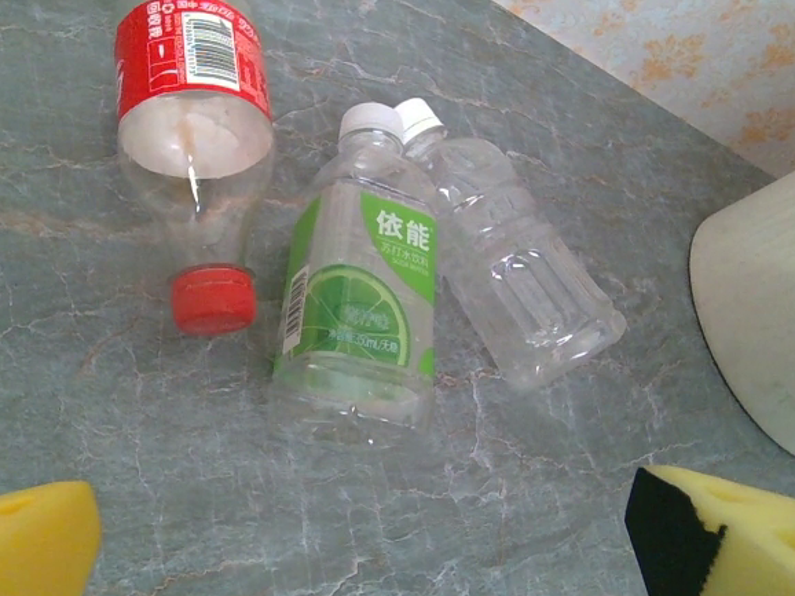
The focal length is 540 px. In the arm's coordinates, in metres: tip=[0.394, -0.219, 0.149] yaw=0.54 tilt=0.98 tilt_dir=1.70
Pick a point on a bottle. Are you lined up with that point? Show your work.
Bottle: pixel (197, 136)
Going straight down, the gripper lands at: (182, 516)
Error right in the picture ≈ -0.022 m (measured in the arm's xy plane; from this camera angle, the point appears right of the landing spot)
Error up in the picture ≈ 0.127 m
Picture right, in the arm's axes = (cos(yaw), sin(yaw)) = (cos(0.54), sin(0.54)) = (0.858, 0.514)
Picture up, in the arm's axes = (-sin(yaw), cos(yaw)) = (-0.514, 0.858)
Move = error right × picture right + error up × picture up = -0.022 × (0.858, 0.514) + 0.127 × (-0.514, 0.858) = (-0.084, 0.098) m
Target = tip + move = (0.394, -0.219) + (-0.084, 0.098) = (0.310, -0.121) m
Distance to move = √((-0.084)² + 0.098²) = 0.129 m
Lined up (within 0.02 m)? 0.129 ≥ 0.02, so no
